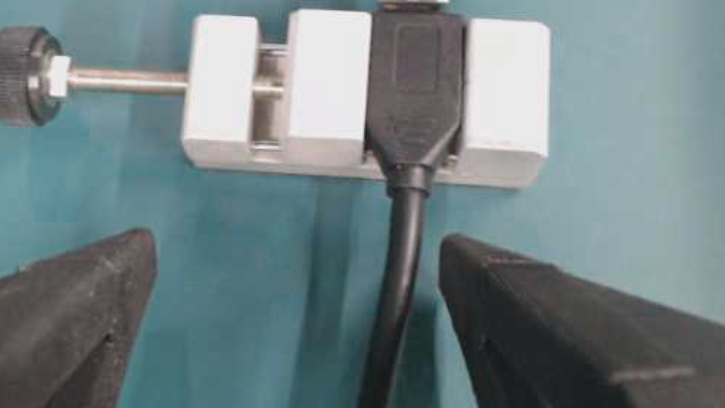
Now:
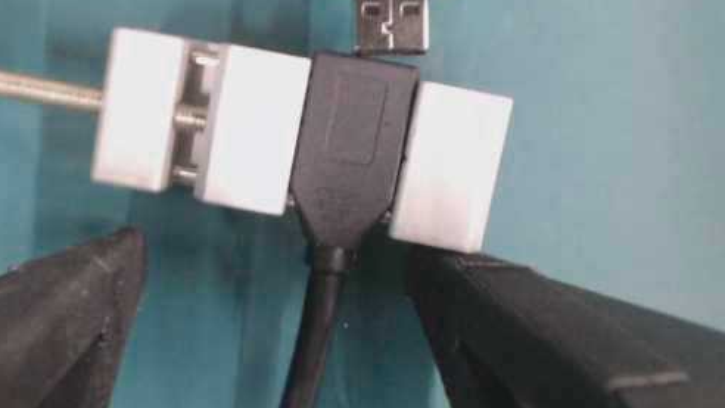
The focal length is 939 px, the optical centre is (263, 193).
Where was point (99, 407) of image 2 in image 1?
on the gripper
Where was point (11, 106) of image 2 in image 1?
[101, 98]
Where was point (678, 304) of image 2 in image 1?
[716, 292]
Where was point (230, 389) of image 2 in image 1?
[291, 356]
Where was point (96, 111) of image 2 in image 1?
[182, 91]
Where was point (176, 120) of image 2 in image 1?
[255, 89]
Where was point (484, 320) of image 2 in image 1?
on the gripper
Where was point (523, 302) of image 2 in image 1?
on the gripper
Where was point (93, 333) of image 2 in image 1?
on the gripper
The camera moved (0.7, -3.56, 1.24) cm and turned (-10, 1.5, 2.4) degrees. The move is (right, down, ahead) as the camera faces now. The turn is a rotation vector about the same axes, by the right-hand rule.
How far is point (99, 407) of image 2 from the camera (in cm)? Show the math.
Match in image 1: it moves with the camera, so can't triangulate
Depth ≈ 13.9 cm
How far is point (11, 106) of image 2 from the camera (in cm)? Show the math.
Match in image 1: (101, 98)
Lens distortion: small
Corrected for the turn = (101, 98) rotated by (10, -1.5, -2.4) degrees = (62, -65)
Shift in y = -65 − 106 = -171 px
Pixels from centre = -65 − 193 = -258 px
Depth = (focal length × move down − pixels from centre × move ahead) / shift = (939 × (-3.56) − (-258) × 1.24) / (-171) = (-3342.84 − (-319.92)) / (-171) = -3022.92 / (-171) = 17.7 cm
